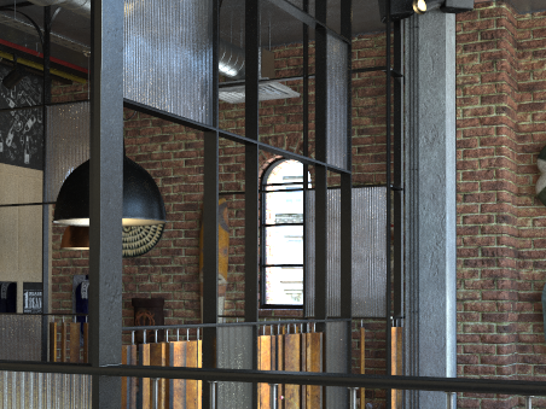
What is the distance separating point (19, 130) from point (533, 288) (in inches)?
152

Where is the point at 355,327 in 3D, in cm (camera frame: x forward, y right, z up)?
(732, 55, -83)

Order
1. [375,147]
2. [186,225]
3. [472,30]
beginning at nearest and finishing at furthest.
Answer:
1. [472,30]
2. [375,147]
3. [186,225]

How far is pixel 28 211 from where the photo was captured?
26.4 feet

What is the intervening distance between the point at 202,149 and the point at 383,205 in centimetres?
266

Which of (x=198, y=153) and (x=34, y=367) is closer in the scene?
(x=34, y=367)

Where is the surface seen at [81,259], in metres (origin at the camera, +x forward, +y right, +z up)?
(8.19, -1.49, -0.43)

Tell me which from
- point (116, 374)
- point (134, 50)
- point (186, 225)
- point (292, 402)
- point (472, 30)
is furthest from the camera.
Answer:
point (186, 225)

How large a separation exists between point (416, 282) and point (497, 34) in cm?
191

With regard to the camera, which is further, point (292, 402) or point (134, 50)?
point (292, 402)

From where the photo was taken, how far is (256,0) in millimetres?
4012

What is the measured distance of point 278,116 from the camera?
765cm

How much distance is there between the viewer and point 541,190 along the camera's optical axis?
270 inches

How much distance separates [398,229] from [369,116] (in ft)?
6.13

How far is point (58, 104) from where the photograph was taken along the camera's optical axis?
627 centimetres

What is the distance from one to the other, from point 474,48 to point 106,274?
583cm

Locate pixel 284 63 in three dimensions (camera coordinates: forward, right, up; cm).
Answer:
(767, 6, 99)

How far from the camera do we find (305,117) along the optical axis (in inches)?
223

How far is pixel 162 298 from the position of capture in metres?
7.80

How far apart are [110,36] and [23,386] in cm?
44

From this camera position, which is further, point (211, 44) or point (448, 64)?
point (448, 64)

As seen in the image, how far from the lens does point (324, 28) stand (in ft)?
15.4

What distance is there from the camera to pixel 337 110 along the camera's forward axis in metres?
4.85
